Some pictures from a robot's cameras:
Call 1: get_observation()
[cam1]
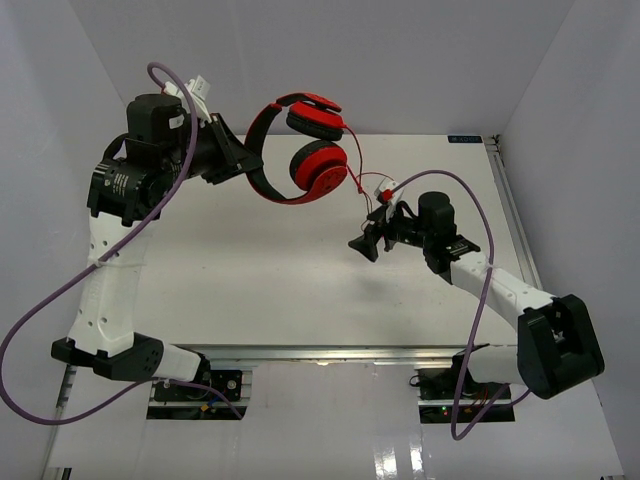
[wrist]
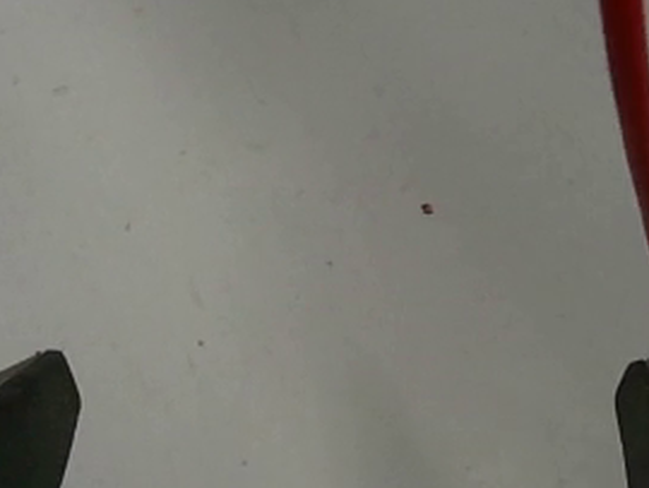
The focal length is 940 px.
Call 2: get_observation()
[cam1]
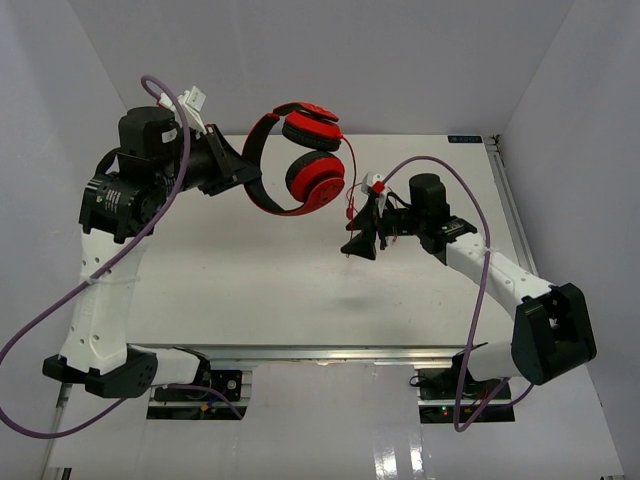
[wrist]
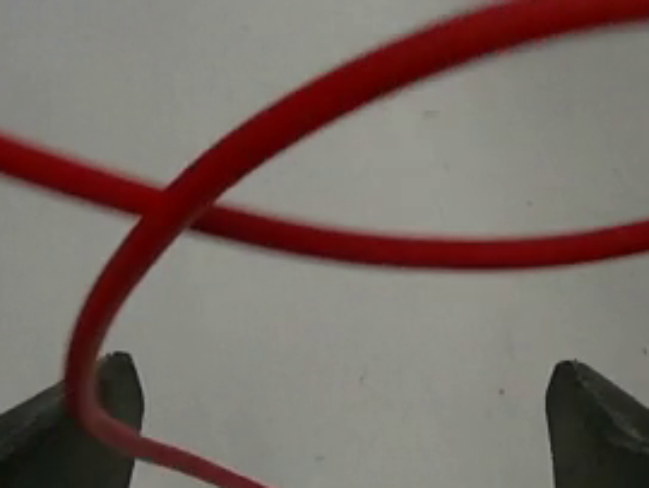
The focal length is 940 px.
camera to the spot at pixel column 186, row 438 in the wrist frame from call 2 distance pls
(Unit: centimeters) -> 35.2cm
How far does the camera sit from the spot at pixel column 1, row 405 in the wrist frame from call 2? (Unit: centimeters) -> 37.9cm
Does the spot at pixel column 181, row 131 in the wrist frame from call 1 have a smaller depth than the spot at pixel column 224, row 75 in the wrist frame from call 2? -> Yes
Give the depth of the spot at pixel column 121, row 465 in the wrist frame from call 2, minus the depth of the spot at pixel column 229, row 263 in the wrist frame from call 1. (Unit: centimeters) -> -18.1cm
